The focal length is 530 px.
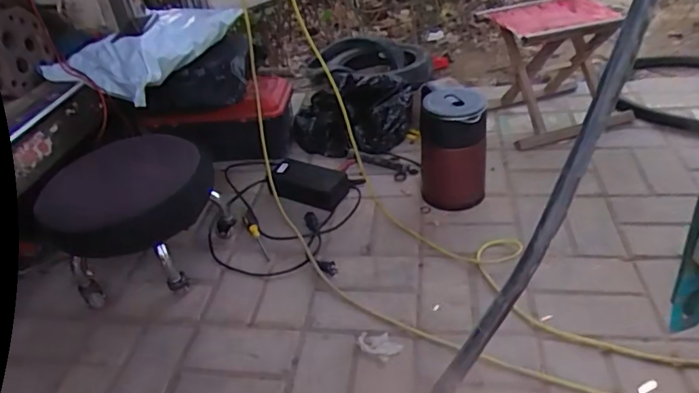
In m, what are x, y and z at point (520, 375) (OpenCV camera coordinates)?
(0.267, 0.278, 0.820)

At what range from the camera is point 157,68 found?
3.643 feet

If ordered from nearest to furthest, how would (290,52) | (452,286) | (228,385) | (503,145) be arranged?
(228,385)
(452,286)
(503,145)
(290,52)

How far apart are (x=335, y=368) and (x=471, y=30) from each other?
159.7 cm

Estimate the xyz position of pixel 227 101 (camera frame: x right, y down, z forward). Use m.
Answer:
(-0.294, -0.229, 1.264)

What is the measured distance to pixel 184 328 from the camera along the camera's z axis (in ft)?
3.168

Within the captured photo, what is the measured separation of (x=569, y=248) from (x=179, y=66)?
35.34 inches

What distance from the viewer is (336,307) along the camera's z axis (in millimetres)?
967

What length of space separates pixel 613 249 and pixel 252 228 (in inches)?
29.01

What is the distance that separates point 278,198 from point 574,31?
795 mm

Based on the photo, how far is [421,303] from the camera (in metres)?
0.958

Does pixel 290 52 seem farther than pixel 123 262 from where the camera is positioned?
Yes

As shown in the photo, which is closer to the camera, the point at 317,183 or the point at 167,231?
the point at 167,231

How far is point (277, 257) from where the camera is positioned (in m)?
1.090

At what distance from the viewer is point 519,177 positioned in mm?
1245

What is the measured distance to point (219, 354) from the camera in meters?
0.901

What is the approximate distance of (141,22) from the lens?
132.6cm

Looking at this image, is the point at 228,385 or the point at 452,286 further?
the point at 452,286

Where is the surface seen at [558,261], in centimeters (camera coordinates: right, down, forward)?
(40.3, 12.5, 101.3)

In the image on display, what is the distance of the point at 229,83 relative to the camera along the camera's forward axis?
47.77 inches

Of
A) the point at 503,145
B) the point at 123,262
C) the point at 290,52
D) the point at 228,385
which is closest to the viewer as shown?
the point at 228,385

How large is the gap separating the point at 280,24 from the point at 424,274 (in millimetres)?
1492

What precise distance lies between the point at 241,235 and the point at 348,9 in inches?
52.58
